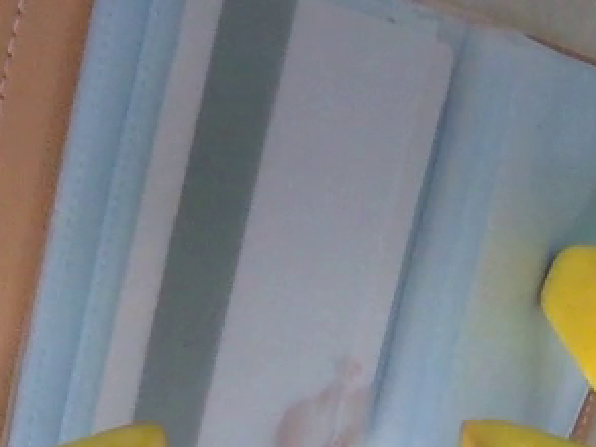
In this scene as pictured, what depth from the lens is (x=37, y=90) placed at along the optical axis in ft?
0.370

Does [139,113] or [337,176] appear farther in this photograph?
[337,176]

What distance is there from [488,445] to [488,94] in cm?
8.1

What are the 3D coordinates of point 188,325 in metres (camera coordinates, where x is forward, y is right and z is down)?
(0.128, -0.017, 0.016)

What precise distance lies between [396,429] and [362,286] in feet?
0.103

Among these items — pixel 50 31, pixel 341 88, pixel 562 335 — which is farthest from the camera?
pixel 562 335

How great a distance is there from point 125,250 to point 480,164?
0.227 ft

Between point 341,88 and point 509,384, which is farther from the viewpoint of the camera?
point 509,384

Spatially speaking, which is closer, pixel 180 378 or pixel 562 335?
pixel 180 378

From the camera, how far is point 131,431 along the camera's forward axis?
8.9 cm

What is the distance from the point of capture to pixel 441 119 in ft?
0.480

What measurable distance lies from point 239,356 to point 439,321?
42mm

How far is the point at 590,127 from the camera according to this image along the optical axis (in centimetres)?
15.9

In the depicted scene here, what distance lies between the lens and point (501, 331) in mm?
161

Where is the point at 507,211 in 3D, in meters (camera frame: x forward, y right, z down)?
(0.154, 0.040, -0.003)

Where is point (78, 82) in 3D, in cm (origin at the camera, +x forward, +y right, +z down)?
(11.0, -3.0, -2.0)

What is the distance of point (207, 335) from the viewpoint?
13.0cm

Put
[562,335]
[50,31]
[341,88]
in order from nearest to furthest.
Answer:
[50,31]
[341,88]
[562,335]

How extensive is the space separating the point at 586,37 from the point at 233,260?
100mm

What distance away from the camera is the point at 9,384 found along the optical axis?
0.119 m

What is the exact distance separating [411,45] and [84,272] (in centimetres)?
6.6

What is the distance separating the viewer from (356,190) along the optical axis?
0.455ft

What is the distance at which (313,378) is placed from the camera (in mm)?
144
